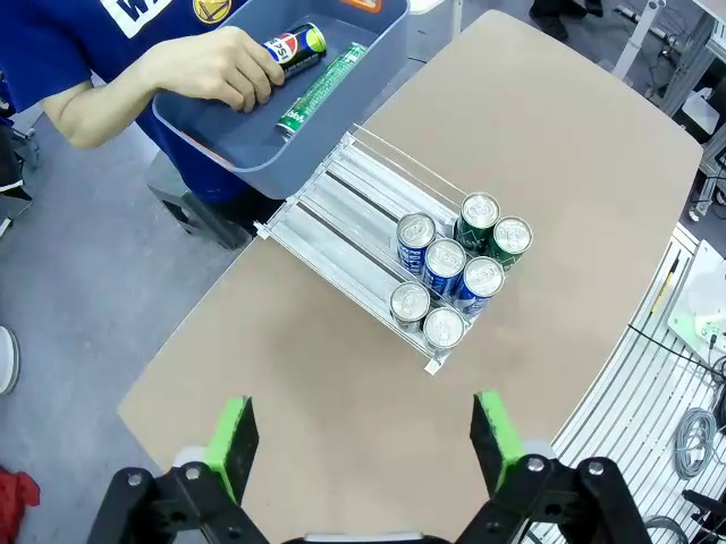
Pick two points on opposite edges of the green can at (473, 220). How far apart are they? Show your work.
Physical size: about 4.7 cm
Edges: (460, 214), (493, 229)
Size in pixels = sqrt((493 - 460)^2 + (229 - 214)^2) = 36 px
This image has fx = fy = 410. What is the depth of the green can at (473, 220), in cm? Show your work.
Distance from the camera = focal length * physical size / size in pixels = 410 * 4.7 / 36 = 53.5 cm
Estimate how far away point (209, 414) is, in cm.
62.5
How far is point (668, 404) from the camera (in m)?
0.656
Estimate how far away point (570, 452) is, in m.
0.660
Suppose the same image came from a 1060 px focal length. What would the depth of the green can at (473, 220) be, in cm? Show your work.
Distance from the camera = focal length * physical size / size in pixels = 1060 * 4.7 / 36 = 138.4 cm
